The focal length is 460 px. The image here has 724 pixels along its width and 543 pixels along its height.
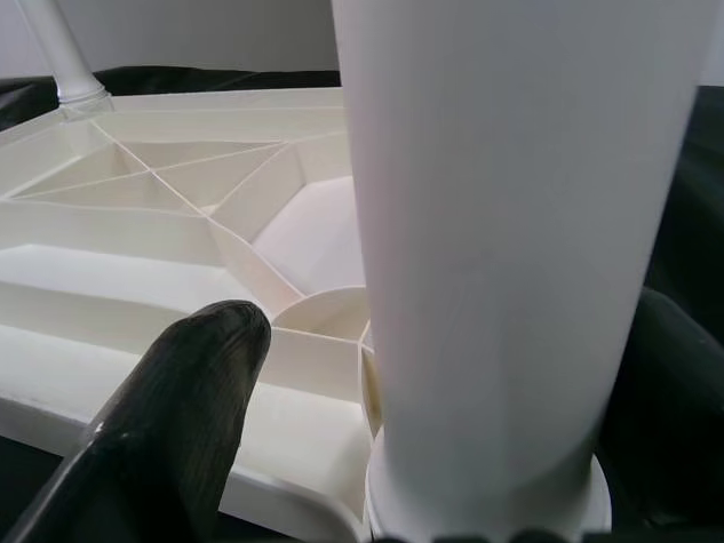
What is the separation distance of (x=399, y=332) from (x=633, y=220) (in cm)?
3.2

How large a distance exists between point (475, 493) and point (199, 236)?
19.5 centimetres

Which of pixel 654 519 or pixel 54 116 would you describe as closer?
pixel 654 519

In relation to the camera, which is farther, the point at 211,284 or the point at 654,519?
the point at 211,284

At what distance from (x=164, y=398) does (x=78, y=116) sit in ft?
1.457

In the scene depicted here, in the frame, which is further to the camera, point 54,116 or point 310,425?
point 54,116

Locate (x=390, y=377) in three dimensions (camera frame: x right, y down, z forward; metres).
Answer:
(0.004, 0.016, 0.070)

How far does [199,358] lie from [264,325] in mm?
26

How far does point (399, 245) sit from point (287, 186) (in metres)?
0.242

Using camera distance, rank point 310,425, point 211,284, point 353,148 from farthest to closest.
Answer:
point 211,284, point 310,425, point 353,148

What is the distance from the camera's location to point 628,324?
6.2cm

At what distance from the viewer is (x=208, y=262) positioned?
0.774 ft

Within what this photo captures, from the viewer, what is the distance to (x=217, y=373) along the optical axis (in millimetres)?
71

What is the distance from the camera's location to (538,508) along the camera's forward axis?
73mm

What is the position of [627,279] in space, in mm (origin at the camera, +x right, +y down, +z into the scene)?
(33, 1, 57)

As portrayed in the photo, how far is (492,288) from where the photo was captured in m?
0.055

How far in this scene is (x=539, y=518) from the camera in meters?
0.073

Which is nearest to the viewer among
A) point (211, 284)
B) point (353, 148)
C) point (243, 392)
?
point (353, 148)

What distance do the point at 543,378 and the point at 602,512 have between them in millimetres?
39

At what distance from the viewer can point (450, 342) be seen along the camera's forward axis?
0.197 feet

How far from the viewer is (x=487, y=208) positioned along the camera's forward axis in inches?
2.03

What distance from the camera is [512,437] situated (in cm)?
6.5

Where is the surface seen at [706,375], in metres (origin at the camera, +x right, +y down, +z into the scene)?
(0.043, 0.013, 0.058)
